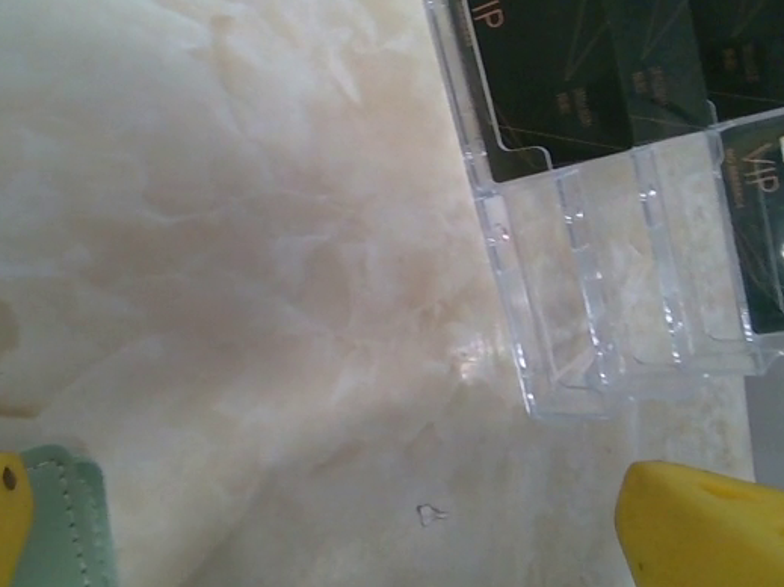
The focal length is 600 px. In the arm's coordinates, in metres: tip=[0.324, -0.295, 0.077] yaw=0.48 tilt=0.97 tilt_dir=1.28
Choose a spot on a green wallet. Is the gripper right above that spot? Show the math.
Green wallet: pixel (88, 553)
Spot straight below the gripper: (138, 451)
Gap right in the image ≈ -0.014 m
Gap up in the image ≈ -0.018 m
Image right, in the arm's axes = (cos(yaw), sin(yaw)) = (cos(0.48), sin(0.48)) = (0.887, 0.462)
Image up, in the arm's axes = (-sin(yaw), cos(yaw)) = (-0.462, 0.887)
Move = gap right × image right + gap up × image up = -0.014 × (0.887, 0.462) + (-0.018) × (-0.462, 0.887) = (-0.004, -0.022) m
Target = tip + move = (0.324, -0.295) + (-0.004, -0.022) = (0.320, -0.317) m
Distance to move = √((-0.004)² + (-0.022)²) = 0.022 m
Lined up (within 0.02 m)? 0.022 ≥ 0.02, so no
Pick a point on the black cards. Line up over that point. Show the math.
Black cards: pixel (541, 55)
Spot straight below the gripper: (138, 451)
Gap right in the image ≈ 0.135 m
Gap up in the image ≈ 0.138 m
Image right, in the arm's axes = (cos(yaw), sin(yaw)) = (cos(0.48), sin(0.48)) = (0.887, 0.462)
Image up, in the arm's axes = (-sin(yaw), cos(yaw)) = (-0.462, 0.887)
Move = gap right × image right + gap up × image up = 0.135 × (0.887, 0.462) + 0.138 × (-0.462, 0.887) = (0.056, 0.185) m
Target = tip + move = (0.324, -0.295) + (0.056, 0.185) = (0.380, -0.110) m
Distance to move = √(0.056² + 0.185²) = 0.193 m
Lined up already (within 0.02 m)? 0.193 ≥ 0.02, so no
